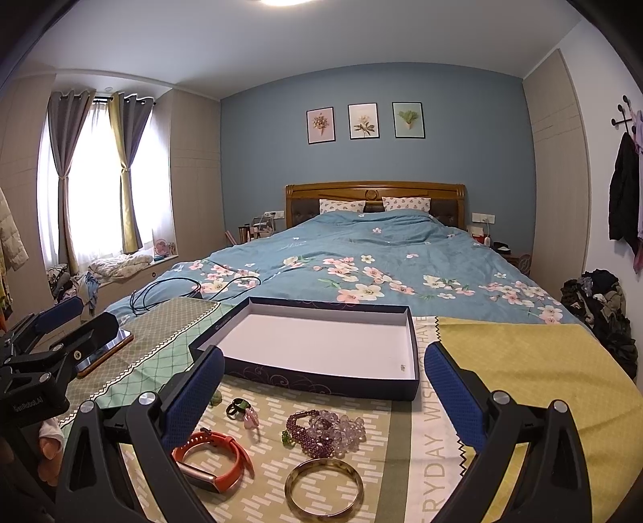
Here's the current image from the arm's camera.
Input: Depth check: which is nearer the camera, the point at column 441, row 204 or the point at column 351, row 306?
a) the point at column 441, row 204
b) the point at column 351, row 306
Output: b) the point at column 351, row 306
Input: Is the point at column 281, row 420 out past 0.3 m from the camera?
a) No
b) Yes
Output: a) No
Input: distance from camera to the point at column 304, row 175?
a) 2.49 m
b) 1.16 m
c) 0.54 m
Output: a) 2.49 m
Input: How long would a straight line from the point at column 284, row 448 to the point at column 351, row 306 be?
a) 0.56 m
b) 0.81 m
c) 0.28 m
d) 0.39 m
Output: c) 0.28 m
